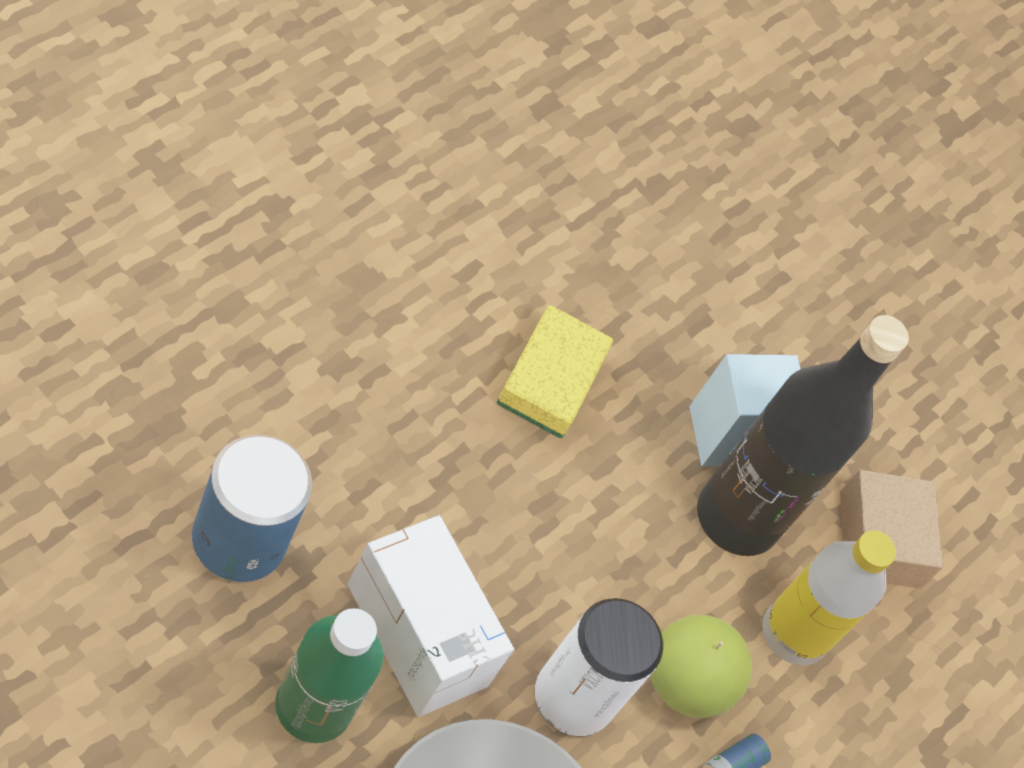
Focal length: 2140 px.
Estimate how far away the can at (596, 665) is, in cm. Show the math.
Physical size ≈ 6.4 cm
Endpoints: (564, 640), (632, 695)
Size in pixels = √((632 − 564)² + (695 − 640)²) = 87 px
Depth = focal length × physical size / size in pixels = 2140 × 6.4 / 87 = 157.4 cm
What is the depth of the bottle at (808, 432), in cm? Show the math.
Physical size ≈ 7.4 cm
Endpoints: (770, 401), (844, 463)
Size in pixels = √((844 − 770)² + (463 − 401)²) = 97 px
Depth = focal length × physical size / size in pixels = 2140 × 7.4 / 97 = 163.3 cm
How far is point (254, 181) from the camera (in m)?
1.823
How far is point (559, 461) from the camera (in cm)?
176.8
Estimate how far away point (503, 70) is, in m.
1.958
